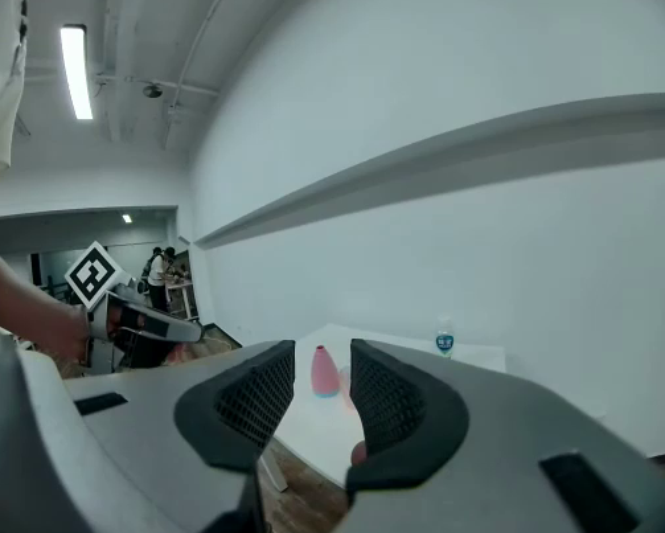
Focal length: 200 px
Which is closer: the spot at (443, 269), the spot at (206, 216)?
The spot at (443, 269)
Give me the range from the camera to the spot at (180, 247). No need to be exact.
3632mm
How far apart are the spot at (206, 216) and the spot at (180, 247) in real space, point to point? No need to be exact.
2291mm
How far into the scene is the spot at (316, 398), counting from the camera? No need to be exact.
541mm
